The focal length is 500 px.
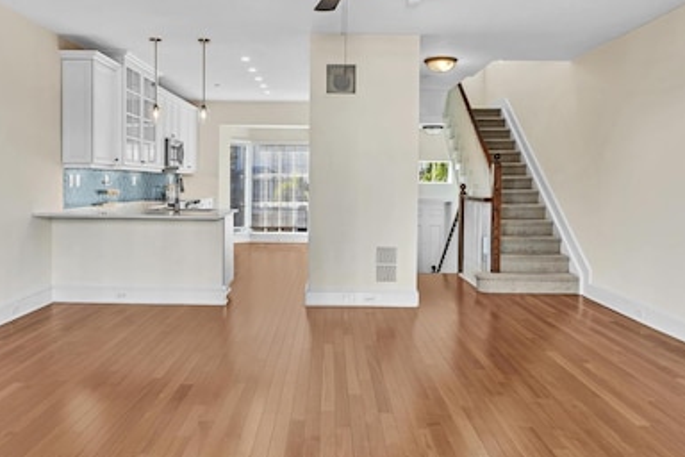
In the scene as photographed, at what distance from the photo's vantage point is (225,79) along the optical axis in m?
7.30

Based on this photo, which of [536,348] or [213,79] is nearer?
[536,348]

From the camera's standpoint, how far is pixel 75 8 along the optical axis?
164 inches

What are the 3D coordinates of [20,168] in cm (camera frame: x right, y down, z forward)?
(-298, -56, 453)

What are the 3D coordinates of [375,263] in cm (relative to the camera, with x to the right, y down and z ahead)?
(33, 34, 529)

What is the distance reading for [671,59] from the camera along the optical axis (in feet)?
14.4

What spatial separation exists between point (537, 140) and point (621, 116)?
2067mm

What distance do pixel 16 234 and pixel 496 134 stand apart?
6674mm

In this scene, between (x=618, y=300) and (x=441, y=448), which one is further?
(x=618, y=300)

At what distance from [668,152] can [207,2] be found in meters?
4.18

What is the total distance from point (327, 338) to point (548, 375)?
1.66 m

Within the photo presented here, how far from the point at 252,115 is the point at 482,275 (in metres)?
5.65

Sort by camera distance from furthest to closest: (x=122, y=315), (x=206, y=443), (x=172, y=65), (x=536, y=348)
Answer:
(x=172, y=65) → (x=122, y=315) → (x=536, y=348) → (x=206, y=443)

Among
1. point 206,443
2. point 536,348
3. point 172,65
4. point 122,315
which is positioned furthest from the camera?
point 172,65

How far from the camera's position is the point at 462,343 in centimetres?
415

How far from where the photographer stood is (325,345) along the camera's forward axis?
13.1ft

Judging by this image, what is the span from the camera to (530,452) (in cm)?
250

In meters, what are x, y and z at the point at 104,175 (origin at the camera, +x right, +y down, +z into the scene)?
(-3.06, -0.69, 6.32)

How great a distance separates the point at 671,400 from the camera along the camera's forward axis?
3.14 meters

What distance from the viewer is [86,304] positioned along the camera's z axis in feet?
16.9

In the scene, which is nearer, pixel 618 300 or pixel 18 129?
pixel 18 129

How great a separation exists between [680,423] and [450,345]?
1578 mm

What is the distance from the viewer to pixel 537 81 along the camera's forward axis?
7.20 m
